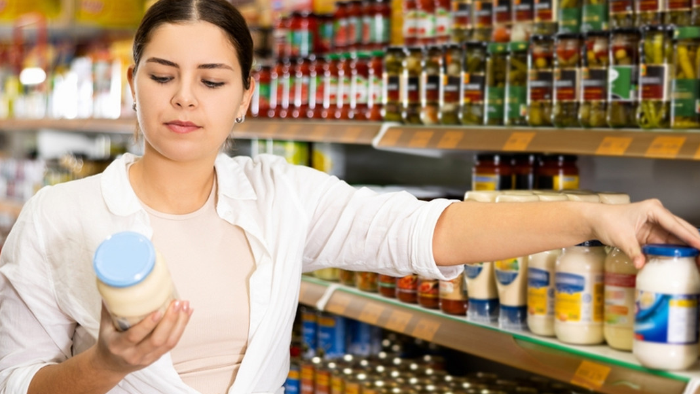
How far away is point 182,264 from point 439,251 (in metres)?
0.46

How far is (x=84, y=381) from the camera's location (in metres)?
1.32

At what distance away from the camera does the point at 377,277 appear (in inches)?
103

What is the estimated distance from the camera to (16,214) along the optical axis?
5070mm

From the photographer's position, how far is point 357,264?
5.68ft

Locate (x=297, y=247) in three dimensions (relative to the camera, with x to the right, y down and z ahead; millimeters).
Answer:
(-102, 97, 1708)

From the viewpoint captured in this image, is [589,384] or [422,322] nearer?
[589,384]

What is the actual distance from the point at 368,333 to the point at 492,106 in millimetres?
1153

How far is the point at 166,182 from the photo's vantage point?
1.63m

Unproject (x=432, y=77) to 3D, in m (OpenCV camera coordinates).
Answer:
(0.22, -0.32, 2.39)

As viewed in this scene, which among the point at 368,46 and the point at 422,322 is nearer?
the point at 422,322

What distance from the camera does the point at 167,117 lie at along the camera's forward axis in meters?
1.52

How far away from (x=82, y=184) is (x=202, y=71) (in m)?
0.32

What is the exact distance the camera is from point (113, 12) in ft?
20.1

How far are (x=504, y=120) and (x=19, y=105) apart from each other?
455cm

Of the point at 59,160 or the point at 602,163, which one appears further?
the point at 59,160

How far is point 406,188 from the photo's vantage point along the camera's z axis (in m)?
2.90

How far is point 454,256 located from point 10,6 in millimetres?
5786

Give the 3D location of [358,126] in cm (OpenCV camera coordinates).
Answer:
(3, -21, 261)

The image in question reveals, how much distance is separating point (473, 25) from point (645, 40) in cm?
65

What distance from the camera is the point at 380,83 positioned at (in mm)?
2674

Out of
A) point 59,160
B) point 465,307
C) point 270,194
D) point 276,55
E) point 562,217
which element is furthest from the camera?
point 59,160

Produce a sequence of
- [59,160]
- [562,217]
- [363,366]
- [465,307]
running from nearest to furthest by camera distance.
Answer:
[562,217] → [465,307] → [363,366] → [59,160]
